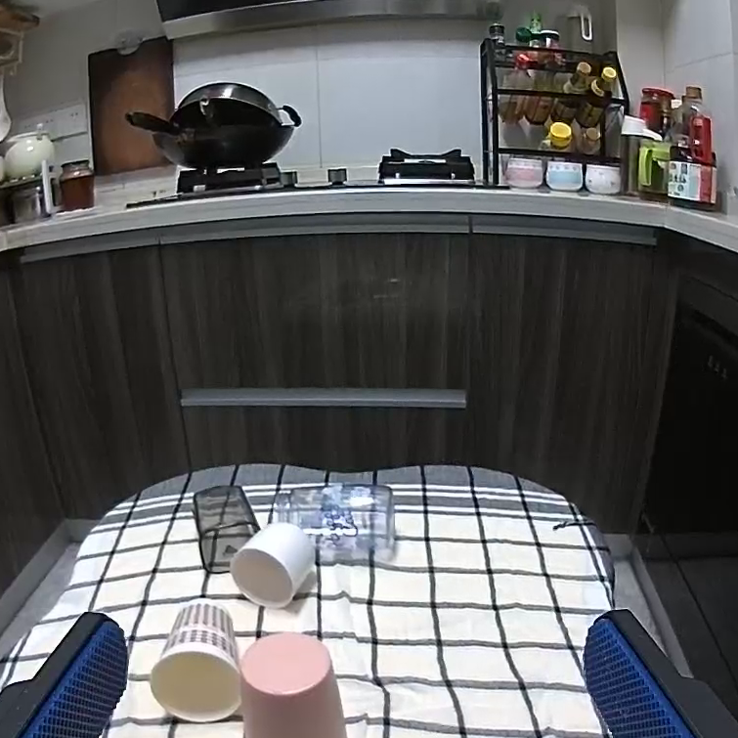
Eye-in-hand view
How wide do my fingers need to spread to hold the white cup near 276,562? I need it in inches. 3.4 in
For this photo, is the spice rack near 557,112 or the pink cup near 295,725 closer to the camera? The pink cup
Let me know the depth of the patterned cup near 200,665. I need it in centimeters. 42.1 cm
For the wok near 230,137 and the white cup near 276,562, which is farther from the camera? The wok
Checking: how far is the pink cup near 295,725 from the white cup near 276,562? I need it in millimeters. 208 mm
